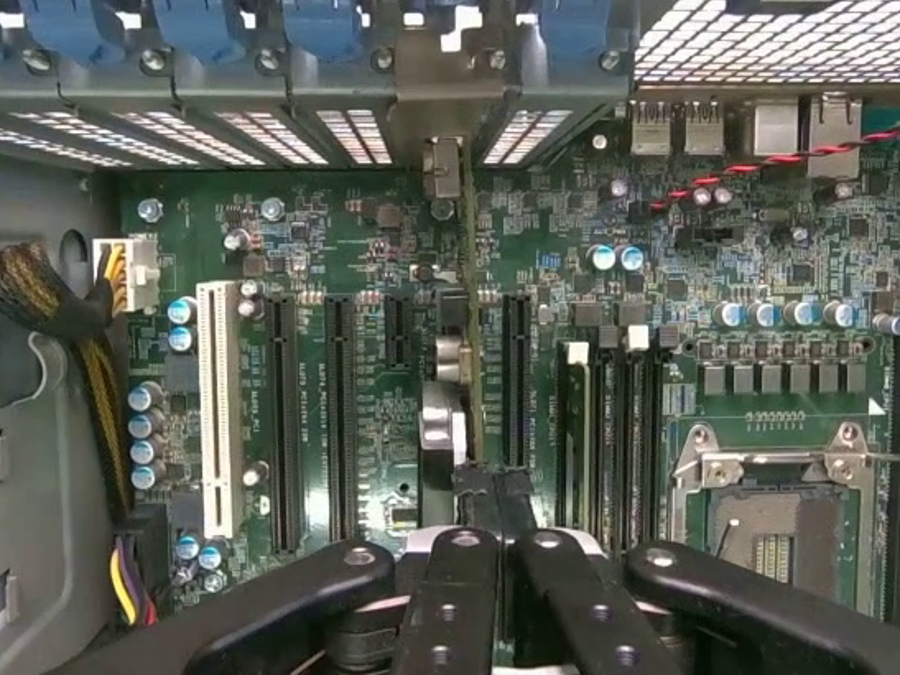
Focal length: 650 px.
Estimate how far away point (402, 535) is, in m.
0.233
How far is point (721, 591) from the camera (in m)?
0.091
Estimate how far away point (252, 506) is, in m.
0.230
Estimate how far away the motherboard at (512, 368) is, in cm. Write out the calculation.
True span ~ 27.7 cm
Edge pixels: (129, 371), (893, 367)
Span in the image = sqrt((893 - 129)**2 + (371 - 367)**2) = 764 px
Depth = focal length * true span / span in the image = 650 * 27.7 / 764 = 23.6 cm
